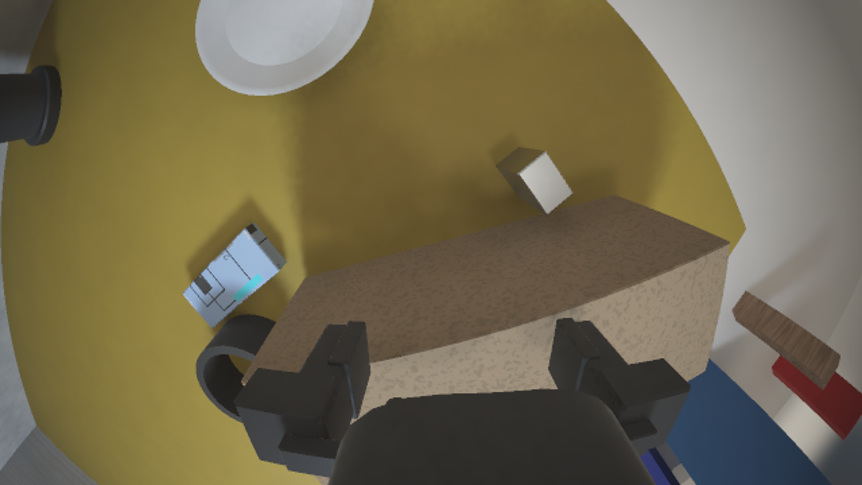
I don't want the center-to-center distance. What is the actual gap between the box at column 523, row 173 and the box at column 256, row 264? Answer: 170 mm
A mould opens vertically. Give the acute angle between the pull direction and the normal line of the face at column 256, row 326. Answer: 90 degrees
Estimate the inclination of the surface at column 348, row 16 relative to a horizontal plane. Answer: 23 degrees
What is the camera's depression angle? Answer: 71 degrees
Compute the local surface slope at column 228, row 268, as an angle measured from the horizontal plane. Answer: 0 degrees
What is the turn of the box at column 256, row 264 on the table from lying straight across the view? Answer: 35 degrees
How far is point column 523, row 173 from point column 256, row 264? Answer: 191 mm
